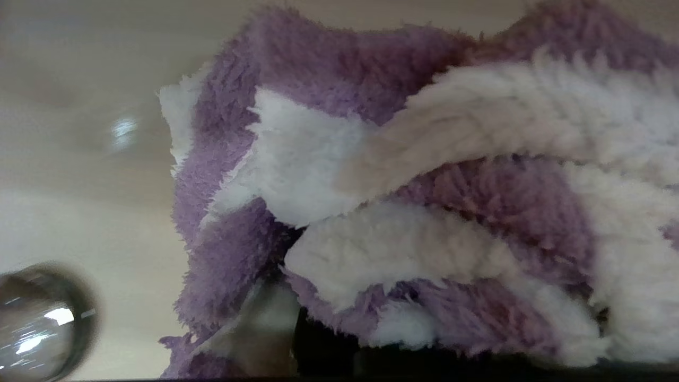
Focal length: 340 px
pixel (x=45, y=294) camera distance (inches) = 7.7
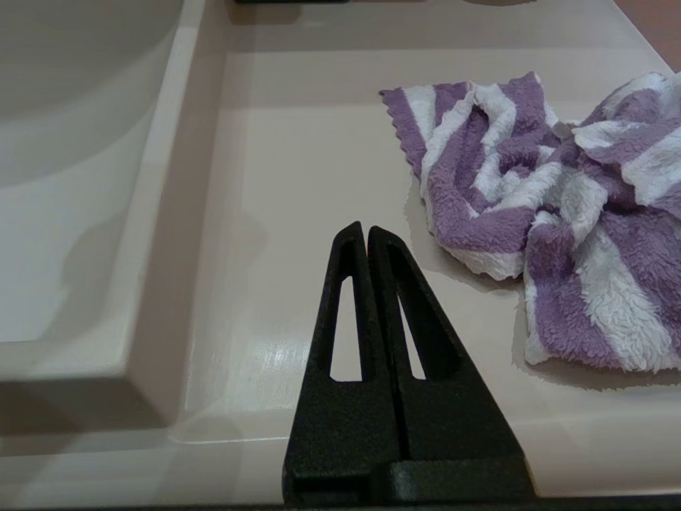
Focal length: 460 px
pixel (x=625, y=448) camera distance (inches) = 8.0
